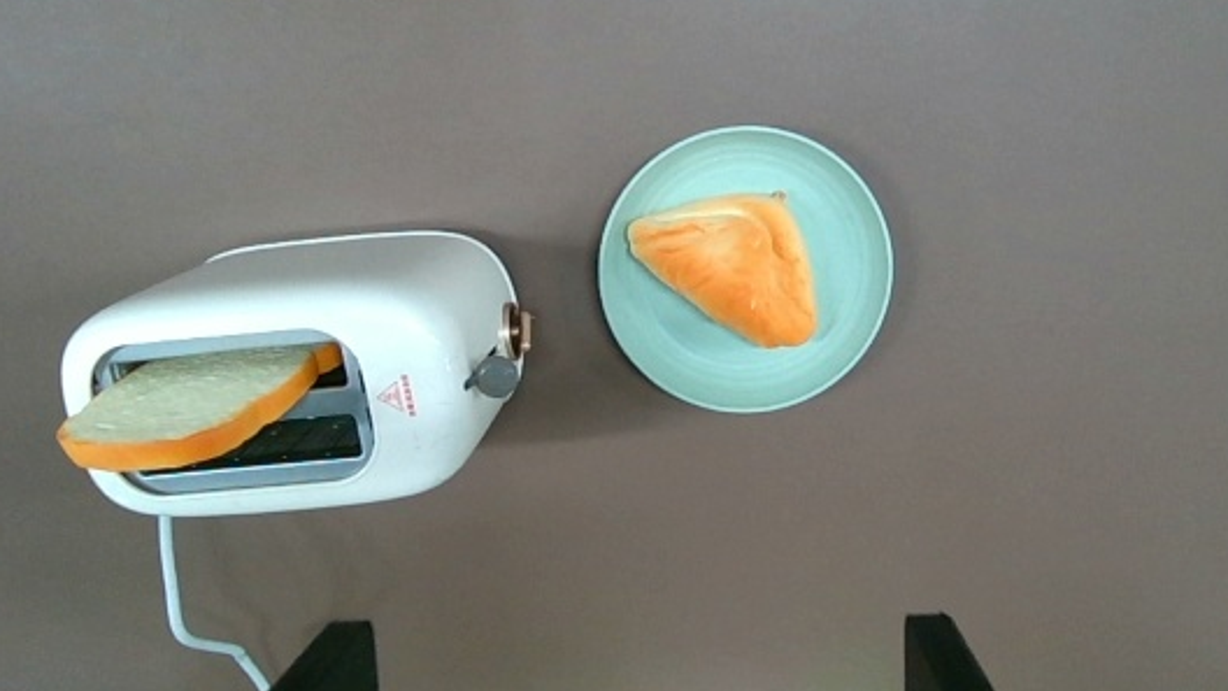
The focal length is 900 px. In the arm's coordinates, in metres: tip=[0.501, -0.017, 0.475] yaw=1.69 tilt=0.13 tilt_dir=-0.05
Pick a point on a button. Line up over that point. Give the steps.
Button: pixel (496, 368)
Spot straight below the gripper: (707, 212)
Offset right in the image ~ -0.117 m
Offset up in the image ~ -0.068 m
Image right, in the arm's axes = (cos(yaw), sin(yaw)) = (cos(1.69), sin(1.69)) = (-0.119, 0.993)
Image up, in the arm's axes = (-sin(yaw), cos(yaw)) = (-0.993, -0.119)
Move = offset right * image right + offset up * image up = -0.117 * (-0.119, 0.993) + (-0.068) * (-0.993, -0.119) = (0.081, -0.108) m
New position = tip + move = (0.501, -0.017) + (0.081, -0.108) = (0.582, -0.125) m
Length of the move = sqrt(0.081**2 + (-0.108)**2) = 0.135 m
Lined up to begin with (within 0.02 m)? 0.135 >= 0.02, so no
